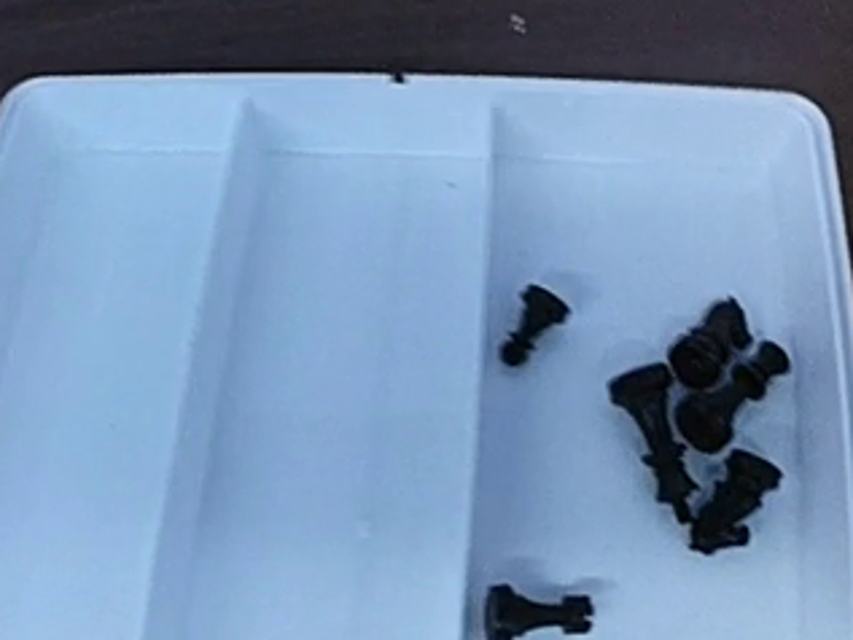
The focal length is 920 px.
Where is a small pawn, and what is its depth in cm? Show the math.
Location: (544, 310)
Edges: (501, 351), (554, 294)
Size in pixels = √((554 − 501)² + (351 − 294)²) = 78 px
Physical size ≈ 2.3 cm
Depth = focal length × physical size / size in pixels = 920 × 2.3 / 78 = 27.1 cm
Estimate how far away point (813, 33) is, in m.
0.325
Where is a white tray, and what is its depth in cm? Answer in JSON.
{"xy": [221, 471], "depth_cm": 27.0}
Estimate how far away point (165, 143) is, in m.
0.317
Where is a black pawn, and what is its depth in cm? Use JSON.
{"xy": [706, 415], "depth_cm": 24.5}
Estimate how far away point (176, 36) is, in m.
0.355
